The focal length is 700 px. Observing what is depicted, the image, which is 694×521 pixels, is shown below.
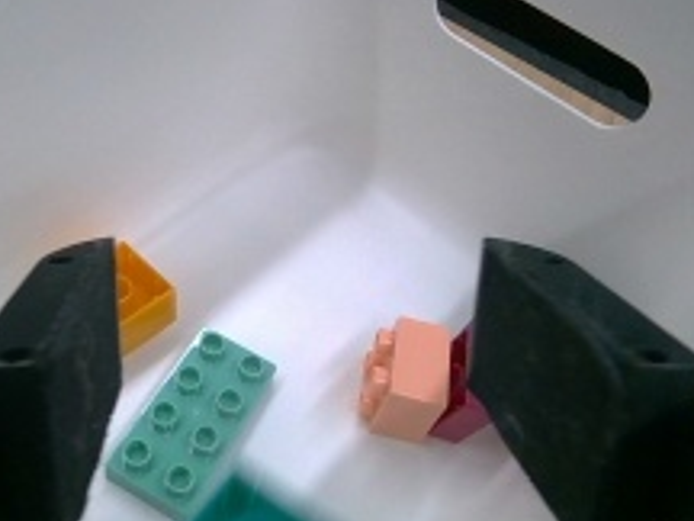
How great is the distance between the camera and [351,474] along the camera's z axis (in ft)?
0.81

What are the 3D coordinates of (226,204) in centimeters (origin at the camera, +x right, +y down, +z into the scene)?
(-5.3, -2.4, 30.0)

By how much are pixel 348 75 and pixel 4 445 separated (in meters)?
0.25

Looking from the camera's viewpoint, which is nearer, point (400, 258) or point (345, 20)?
point (345, 20)

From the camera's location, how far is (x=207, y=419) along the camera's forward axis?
23.1 centimetres

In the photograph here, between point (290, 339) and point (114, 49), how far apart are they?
0.13 meters

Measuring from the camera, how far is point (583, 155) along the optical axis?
10.50 inches

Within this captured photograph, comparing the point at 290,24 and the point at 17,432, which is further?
the point at 290,24

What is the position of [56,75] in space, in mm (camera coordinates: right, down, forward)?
(-84, -54, 191)

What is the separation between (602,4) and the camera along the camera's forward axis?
0.24 m

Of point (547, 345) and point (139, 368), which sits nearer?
point (547, 345)

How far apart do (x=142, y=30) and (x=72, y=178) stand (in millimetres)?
55

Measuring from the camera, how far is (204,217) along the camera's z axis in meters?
0.29

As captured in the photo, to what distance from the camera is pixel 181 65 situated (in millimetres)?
237

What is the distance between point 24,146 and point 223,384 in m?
0.10

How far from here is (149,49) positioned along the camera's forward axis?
218mm

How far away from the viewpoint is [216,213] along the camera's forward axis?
295mm
